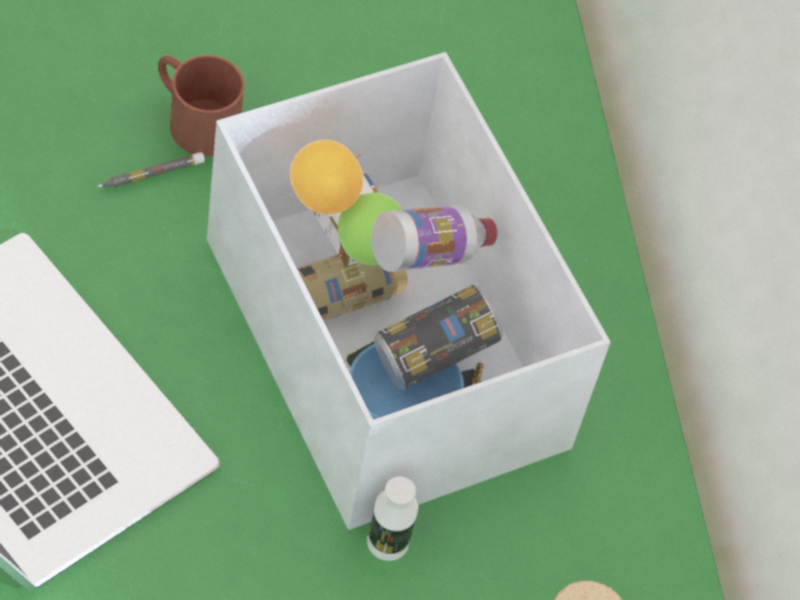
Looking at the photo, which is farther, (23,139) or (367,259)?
(23,139)

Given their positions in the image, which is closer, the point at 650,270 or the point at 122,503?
the point at 122,503

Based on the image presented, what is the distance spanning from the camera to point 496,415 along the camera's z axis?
2405 mm

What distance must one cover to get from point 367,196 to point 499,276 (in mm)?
183

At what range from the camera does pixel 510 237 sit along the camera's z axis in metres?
2.524

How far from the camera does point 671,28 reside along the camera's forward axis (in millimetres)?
2634

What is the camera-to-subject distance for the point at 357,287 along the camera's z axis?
2572 mm

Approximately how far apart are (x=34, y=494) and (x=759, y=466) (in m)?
0.734

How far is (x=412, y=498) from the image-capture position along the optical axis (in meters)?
2.380

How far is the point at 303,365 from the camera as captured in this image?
244.7 cm

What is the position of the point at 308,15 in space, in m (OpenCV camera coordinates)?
(-0.107, -0.333, 2.831)

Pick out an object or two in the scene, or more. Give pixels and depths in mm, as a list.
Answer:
- mug (201, 99): 2744 mm
- marker (154, 170): 2678 mm

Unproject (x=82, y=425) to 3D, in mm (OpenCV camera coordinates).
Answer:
(-327, 129, 2498)

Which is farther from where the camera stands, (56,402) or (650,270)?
(650,270)

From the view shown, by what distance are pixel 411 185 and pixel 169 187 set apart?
270mm

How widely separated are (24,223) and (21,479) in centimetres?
32.1

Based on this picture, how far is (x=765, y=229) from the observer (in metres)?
2.379

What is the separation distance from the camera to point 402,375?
2486 mm
